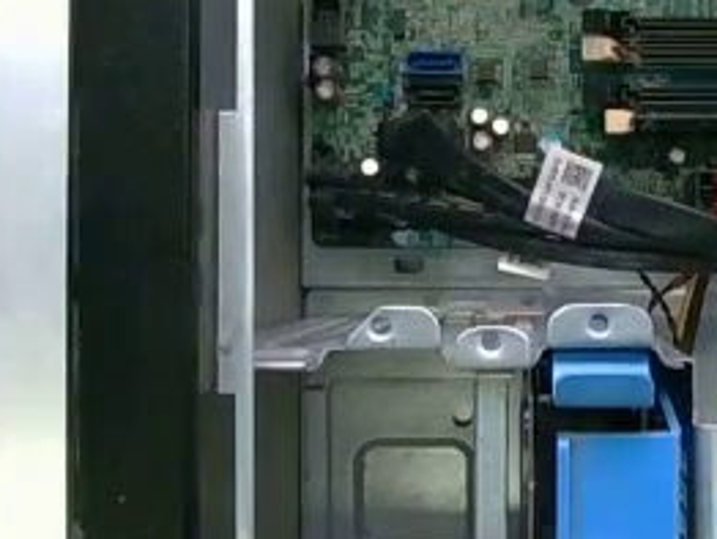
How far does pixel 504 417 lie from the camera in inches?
7.22

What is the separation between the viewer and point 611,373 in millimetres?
174

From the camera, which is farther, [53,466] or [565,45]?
[53,466]

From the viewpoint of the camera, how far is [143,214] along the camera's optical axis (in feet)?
0.562

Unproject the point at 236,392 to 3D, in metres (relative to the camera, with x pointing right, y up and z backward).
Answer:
(-0.018, -0.019, -0.176)

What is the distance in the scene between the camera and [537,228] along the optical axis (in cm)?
25.3

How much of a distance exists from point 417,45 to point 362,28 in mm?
17

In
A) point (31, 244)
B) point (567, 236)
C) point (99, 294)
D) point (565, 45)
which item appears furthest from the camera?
point (31, 244)

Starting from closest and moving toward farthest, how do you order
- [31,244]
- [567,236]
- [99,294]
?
[99,294] < [567,236] < [31,244]

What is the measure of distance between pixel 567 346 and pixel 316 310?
16.6cm

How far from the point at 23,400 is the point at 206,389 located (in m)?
0.204

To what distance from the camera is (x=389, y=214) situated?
0.276m

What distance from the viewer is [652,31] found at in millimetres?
302

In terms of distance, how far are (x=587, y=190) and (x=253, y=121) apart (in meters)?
0.093

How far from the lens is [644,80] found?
306 mm

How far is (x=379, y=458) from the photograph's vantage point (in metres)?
0.338

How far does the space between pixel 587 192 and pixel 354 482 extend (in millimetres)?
139

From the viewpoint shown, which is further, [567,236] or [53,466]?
[53,466]

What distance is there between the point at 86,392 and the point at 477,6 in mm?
189

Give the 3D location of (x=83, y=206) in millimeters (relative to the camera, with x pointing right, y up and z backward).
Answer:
(-41, 10, -173)

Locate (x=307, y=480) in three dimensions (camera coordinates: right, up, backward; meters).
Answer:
(-0.014, -0.064, -0.341)

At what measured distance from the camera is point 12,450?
1.188 feet

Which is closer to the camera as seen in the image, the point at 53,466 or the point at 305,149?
the point at 305,149
